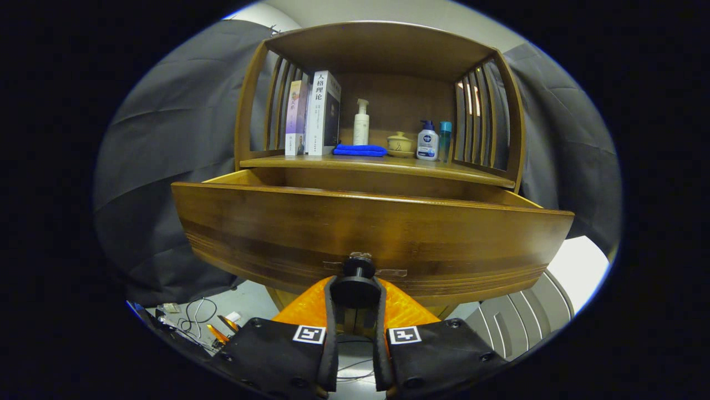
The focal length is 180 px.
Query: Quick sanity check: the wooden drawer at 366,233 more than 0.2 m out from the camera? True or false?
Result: False.
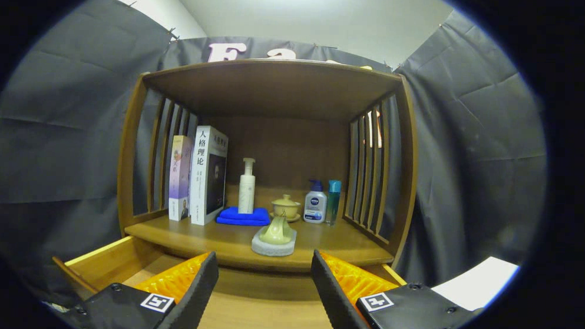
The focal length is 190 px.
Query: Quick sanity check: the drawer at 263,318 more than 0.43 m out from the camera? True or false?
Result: False.
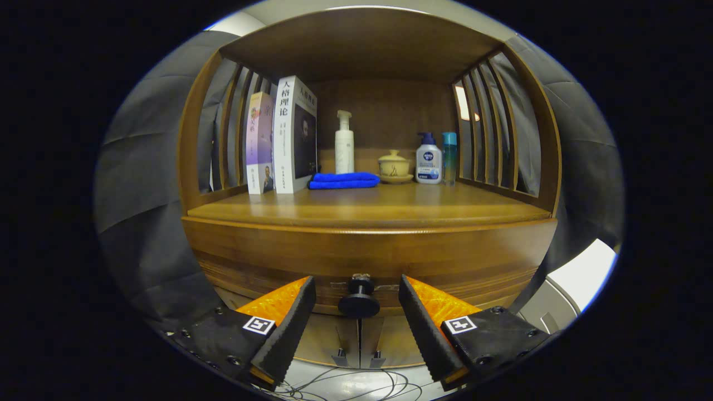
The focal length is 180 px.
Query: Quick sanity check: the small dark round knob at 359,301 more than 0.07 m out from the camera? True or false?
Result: True.
